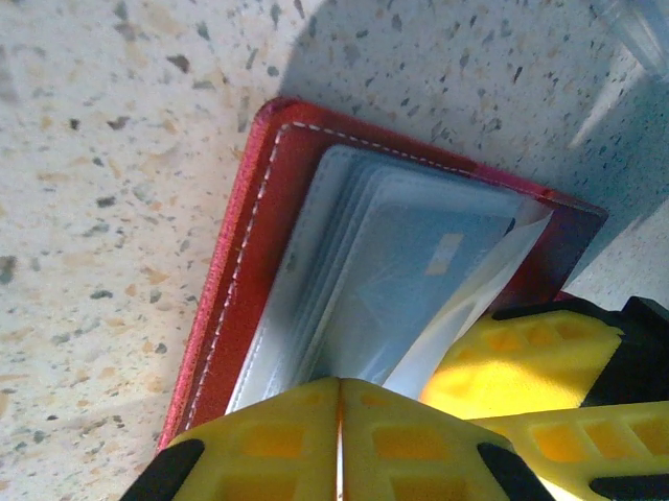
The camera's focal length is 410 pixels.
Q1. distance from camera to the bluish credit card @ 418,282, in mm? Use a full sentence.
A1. The distance between the lens and the bluish credit card @ 418,282 is 101 mm.

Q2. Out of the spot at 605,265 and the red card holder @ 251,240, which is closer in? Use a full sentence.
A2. Between the spot at 605,265 and the red card holder @ 251,240, the lens is nearest to the red card holder @ 251,240.

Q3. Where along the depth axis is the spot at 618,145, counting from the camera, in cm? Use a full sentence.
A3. In this image, the depth of the spot at 618,145 is roughly 14.8 cm.

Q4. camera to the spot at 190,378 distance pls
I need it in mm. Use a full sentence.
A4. The distance from the camera to the spot at 190,378 is 75 mm.

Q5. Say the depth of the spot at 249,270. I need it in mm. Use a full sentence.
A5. From the lens, the spot at 249,270 is about 70 mm away.

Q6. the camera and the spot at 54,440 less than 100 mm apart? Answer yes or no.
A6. yes

